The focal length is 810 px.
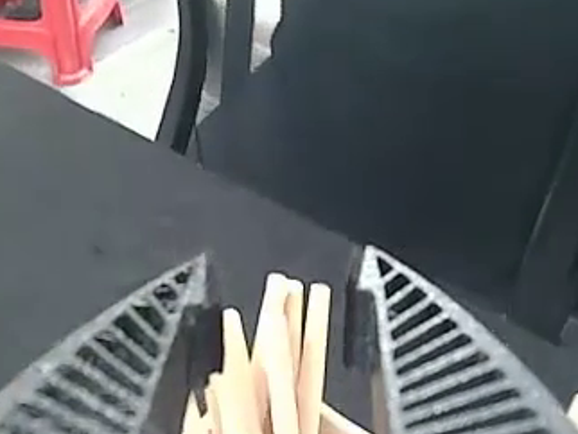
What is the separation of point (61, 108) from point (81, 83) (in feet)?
2.949

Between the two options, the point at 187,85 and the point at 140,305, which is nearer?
the point at 140,305

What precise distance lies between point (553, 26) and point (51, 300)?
33.6 cm

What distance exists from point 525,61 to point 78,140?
289mm

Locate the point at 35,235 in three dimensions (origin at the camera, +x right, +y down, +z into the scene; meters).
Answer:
(-0.134, 0.010, 0.431)

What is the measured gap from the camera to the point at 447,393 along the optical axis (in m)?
0.099

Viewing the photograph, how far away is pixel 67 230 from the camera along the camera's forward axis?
43.6cm

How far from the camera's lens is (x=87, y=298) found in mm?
405

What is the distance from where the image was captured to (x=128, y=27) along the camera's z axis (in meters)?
1.488

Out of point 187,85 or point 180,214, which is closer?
point 180,214

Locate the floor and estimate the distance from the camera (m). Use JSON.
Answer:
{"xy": [139, 65], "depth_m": 1.413}

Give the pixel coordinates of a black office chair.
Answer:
[471, 20]

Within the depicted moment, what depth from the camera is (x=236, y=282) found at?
0.418m

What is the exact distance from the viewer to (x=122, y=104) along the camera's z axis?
1339 millimetres

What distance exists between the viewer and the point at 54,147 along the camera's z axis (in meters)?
0.480

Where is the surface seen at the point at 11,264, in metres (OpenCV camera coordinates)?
(-0.141, 0.024, 0.418)

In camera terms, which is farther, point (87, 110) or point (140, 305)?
point (87, 110)

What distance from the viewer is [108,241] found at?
1.418 ft

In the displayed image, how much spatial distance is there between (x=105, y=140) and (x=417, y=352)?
15.98 inches
